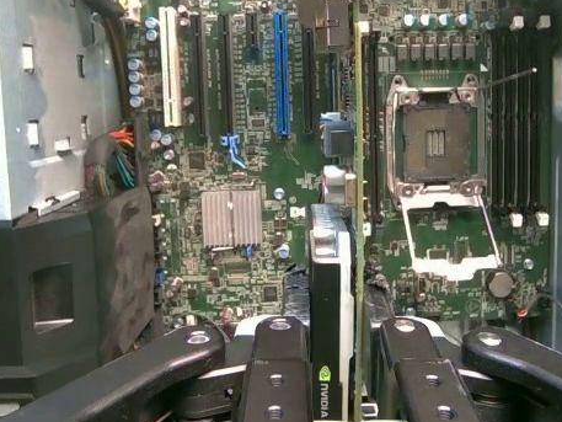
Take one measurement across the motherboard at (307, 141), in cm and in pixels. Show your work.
Real size ~ 30.5 cm
Edges: (150, 159), (545, 114)
Size in the image = sqrt((545 - 150)**2 + (159 - 114)**2) = 398 px
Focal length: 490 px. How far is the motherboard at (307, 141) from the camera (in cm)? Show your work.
Depth = focal length * real size / size in the image = 490 * 30.5 / 398 = 37.6 cm
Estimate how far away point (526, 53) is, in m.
0.367
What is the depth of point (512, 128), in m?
0.372
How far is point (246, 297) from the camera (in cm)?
37.9
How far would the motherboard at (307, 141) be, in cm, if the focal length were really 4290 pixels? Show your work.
Depth = focal length * real size / size in the image = 4290 * 30.5 / 398 = 328.8 cm
